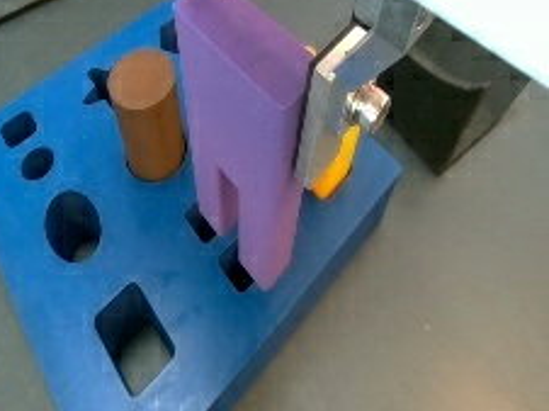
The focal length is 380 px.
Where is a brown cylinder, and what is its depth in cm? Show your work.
Location: (146, 117)
Edge pixels: (117, 120), (177, 111)
Span in the image = √((177 − 117)² + (120 − 111)²) = 61 px
Actual span ≈ 3.6 cm
Depth = focal length × actual span / span in the image = 380 × 3.6 / 61 = 22.4 cm
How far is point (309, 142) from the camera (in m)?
0.125
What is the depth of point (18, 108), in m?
0.288
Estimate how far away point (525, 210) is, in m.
0.300
